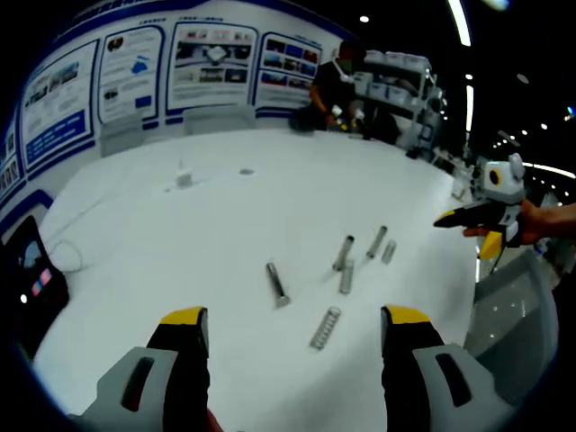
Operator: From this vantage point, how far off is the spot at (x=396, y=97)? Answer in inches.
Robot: 70.5 inches
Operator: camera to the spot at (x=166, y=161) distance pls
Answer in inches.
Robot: 19.9 inches
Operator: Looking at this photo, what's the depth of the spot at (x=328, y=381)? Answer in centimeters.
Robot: 13.5 centimeters
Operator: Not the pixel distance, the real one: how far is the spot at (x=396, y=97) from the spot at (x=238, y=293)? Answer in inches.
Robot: 105.6 inches
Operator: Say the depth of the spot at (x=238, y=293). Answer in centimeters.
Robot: 20.8 centimeters
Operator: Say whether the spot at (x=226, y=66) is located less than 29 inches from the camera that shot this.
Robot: no
